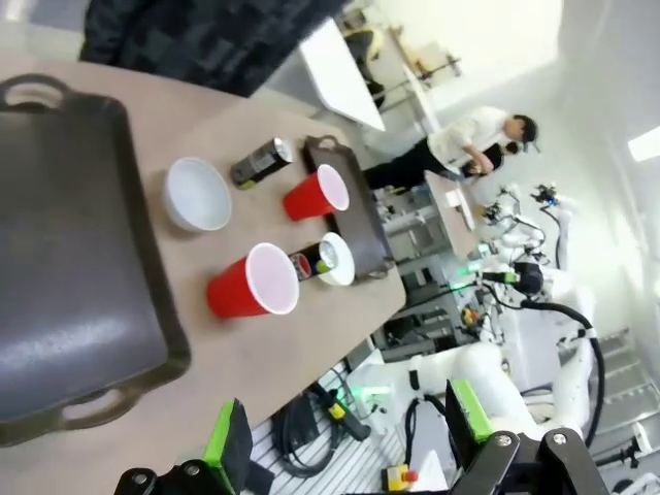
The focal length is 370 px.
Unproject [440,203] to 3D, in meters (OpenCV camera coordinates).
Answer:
(0.791, -0.346, 2.391)

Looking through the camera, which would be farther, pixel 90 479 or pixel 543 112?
pixel 543 112

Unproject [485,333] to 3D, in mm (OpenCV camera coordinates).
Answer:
(1261, 602, 2667)

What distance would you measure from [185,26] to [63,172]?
372 mm

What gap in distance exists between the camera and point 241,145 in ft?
2.39

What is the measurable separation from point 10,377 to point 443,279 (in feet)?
8.29

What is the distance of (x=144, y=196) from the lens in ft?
1.48

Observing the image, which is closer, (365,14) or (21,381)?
(21,381)

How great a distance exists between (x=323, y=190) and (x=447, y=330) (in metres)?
2.32

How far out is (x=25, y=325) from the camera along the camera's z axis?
0.30 meters

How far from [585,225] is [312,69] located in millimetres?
4772

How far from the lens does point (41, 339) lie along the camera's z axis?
31.0 centimetres

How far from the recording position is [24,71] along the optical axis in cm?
34.5

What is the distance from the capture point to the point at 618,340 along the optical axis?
12.982 feet

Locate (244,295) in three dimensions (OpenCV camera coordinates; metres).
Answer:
(-0.098, 0.051, 0.469)

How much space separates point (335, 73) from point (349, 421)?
1270 millimetres

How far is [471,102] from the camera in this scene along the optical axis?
13.929 feet

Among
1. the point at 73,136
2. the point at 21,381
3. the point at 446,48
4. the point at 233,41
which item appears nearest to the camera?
the point at 21,381

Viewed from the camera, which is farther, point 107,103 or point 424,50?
point 424,50

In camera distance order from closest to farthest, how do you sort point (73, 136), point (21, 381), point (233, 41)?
point (21, 381)
point (73, 136)
point (233, 41)

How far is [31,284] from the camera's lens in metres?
0.32

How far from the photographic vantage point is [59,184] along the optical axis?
372 mm

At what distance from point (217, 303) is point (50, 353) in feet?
0.82
